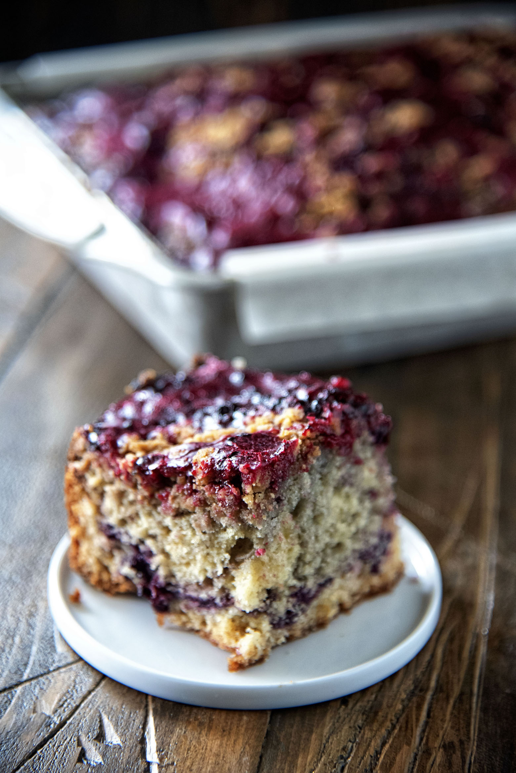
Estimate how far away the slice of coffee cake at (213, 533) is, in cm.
48.2
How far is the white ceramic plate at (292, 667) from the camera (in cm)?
47.9
